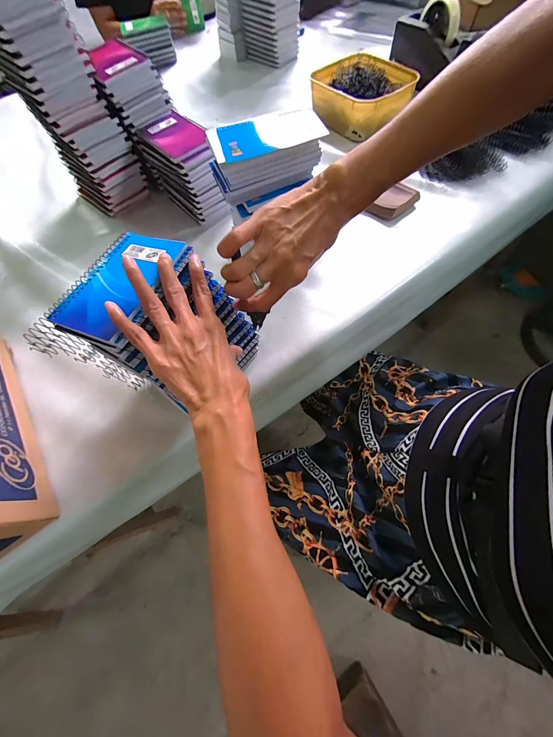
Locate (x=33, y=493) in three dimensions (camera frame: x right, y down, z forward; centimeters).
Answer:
(-26.0, 13.4, 28.8)

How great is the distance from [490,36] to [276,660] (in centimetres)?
44.7

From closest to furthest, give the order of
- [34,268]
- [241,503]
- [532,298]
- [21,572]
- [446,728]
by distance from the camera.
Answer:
1. [241,503]
2. [21,572]
3. [34,268]
4. [446,728]
5. [532,298]

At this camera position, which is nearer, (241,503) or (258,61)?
(241,503)

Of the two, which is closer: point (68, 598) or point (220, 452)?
point (220, 452)

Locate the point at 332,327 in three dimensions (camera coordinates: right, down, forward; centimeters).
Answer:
(8.0, -5.8, 38.3)

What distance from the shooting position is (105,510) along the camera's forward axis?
0.332 metres

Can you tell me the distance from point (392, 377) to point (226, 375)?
1.229ft

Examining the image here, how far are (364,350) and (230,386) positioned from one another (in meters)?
0.359

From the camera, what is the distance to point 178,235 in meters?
0.508

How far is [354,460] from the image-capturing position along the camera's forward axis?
0.472 metres

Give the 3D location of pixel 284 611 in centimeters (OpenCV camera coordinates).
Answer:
(0.5, 15.1, 16.7)

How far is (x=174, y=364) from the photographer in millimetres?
234

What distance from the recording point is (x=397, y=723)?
77.9 centimetres

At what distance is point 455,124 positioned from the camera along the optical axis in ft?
0.742

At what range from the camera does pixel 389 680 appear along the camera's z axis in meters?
0.836

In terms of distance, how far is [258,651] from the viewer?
155 mm

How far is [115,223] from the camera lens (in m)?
0.522

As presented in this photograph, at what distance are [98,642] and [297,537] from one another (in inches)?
44.08

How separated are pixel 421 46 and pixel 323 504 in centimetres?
96.4

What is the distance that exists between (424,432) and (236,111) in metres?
0.866

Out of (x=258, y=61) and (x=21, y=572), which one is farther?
(x=258, y=61)

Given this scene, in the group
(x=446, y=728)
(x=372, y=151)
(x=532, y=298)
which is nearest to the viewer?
(x=372, y=151)
